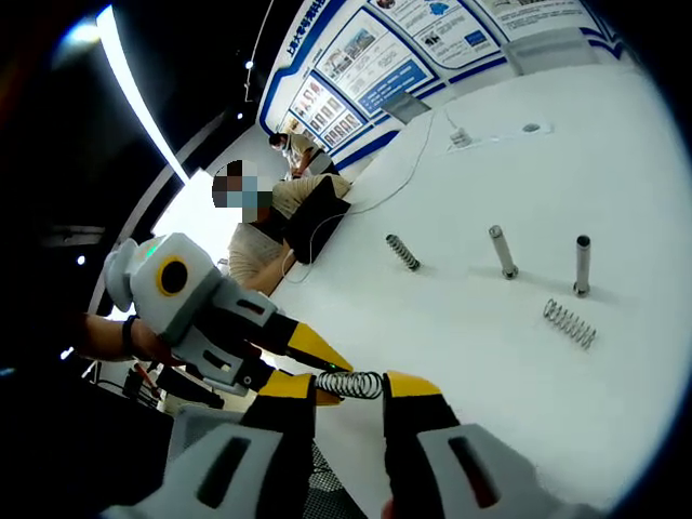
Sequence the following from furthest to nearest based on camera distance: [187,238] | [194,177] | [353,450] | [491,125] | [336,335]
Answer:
[194,177], [491,125], [336,335], [353,450], [187,238]

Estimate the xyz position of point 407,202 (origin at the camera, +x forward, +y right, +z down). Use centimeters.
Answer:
(42.4, 11.0, -12.7)

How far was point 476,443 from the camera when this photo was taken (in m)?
0.04

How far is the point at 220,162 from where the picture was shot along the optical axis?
3.58 m

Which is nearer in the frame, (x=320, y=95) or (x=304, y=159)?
(x=304, y=159)

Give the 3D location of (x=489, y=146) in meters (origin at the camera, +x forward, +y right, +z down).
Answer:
(0.332, 0.266, -0.233)

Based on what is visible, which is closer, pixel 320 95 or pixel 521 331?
pixel 521 331

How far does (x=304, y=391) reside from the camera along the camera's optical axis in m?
0.09

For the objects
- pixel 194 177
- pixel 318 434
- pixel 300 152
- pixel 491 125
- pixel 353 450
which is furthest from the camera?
pixel 194 177

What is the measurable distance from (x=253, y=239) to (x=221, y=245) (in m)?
3.68

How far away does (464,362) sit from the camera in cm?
16.2

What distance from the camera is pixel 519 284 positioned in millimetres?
164

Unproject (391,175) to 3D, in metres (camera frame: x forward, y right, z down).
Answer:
(0.597, 0.116, -0.260)

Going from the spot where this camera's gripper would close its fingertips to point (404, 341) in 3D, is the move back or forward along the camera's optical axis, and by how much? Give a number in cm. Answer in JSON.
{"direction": "forward", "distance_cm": 10.0}

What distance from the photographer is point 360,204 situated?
0.61 meters

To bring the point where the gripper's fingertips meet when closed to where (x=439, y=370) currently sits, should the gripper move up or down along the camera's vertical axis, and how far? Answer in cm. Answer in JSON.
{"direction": "down", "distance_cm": 2.8}

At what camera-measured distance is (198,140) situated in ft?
9.42

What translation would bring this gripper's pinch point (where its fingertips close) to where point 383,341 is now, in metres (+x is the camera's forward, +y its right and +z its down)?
(0.121, 0.033, 0.021)

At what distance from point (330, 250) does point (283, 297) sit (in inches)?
7.00

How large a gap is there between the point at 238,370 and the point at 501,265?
0.24 m

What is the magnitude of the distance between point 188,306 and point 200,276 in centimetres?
2.5

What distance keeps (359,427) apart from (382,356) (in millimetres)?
83

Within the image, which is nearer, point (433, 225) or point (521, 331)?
point (521, 331)

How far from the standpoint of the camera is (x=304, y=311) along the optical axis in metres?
0.44

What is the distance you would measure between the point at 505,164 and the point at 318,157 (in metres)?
2.23

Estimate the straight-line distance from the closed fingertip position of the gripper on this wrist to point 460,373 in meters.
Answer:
0.10

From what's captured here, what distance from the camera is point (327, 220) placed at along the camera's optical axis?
2.078ft
